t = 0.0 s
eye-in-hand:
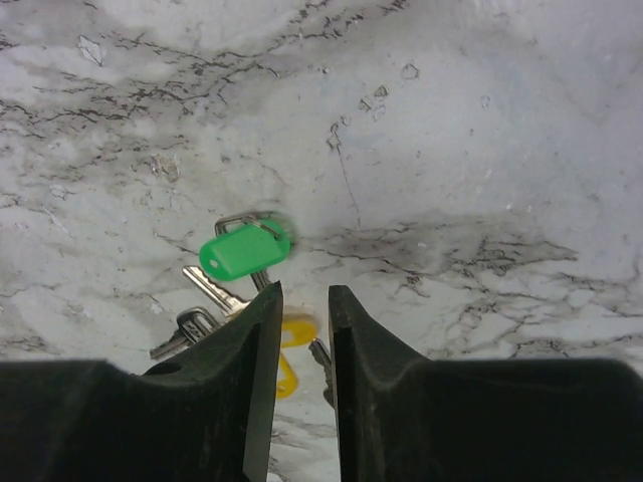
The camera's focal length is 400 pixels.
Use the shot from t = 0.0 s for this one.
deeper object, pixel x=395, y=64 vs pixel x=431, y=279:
pixel x=431, y=279
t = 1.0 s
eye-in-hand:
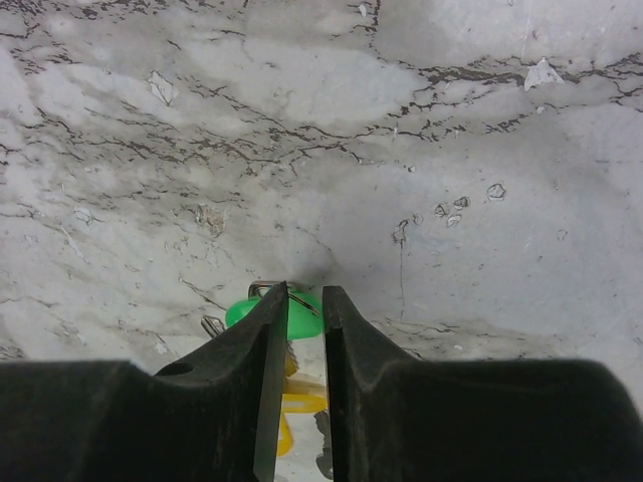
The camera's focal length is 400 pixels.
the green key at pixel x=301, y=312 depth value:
16.3 centimeters
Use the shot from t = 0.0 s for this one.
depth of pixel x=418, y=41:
13.3 centimeters
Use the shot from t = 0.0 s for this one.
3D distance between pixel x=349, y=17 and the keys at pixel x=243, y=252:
10.3 centimeters
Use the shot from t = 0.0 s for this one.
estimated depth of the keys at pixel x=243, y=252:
17.8 centimeters
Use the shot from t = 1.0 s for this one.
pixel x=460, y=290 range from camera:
15.4 centimeters
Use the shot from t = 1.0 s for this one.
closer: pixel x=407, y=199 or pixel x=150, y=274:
pixel x=407, y=199
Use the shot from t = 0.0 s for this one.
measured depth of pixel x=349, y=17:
13.3 centimeters
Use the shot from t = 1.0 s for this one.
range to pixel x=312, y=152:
13.9 centimeters
